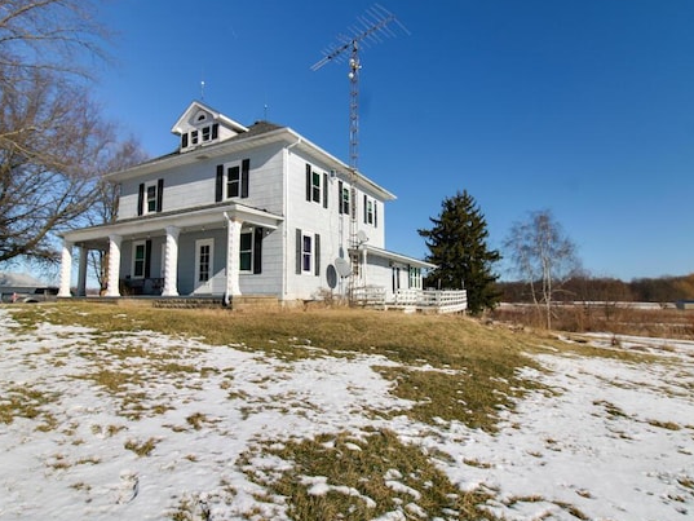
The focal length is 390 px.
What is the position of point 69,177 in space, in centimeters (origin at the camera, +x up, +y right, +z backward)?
(426, -1432, -1955)

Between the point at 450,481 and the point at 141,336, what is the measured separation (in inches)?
284

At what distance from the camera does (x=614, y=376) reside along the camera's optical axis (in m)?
10.2

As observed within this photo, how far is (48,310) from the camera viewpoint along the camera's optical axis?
1073cm

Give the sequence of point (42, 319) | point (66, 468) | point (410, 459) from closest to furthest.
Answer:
1. point (66, 468)
2. point (410, 459)
3. point (42, 319)

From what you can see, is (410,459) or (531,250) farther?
(531,250)

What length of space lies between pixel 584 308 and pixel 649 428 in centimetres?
3295

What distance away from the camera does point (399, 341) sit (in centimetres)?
1053

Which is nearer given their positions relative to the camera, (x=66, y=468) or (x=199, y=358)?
(x=66, y=468)

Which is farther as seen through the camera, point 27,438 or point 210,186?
point 210,186

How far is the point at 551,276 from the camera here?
36445 mm

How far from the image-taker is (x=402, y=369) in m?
7.84

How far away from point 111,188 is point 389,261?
19533 mm

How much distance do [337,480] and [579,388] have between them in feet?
23.0

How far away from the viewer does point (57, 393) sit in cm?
475

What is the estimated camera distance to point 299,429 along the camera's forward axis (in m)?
4.39

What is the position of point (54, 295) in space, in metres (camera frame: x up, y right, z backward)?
(-1.77, -14.82, -19.18)

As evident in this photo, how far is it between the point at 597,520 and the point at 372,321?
933 centimetres

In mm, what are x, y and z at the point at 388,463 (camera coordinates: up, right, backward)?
(-1955, 391, -3817)

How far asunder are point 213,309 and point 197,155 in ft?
25.1

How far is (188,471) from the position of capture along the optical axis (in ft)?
10.6

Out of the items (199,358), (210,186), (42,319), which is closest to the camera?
(199,358)

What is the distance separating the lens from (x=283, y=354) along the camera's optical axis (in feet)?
26.3
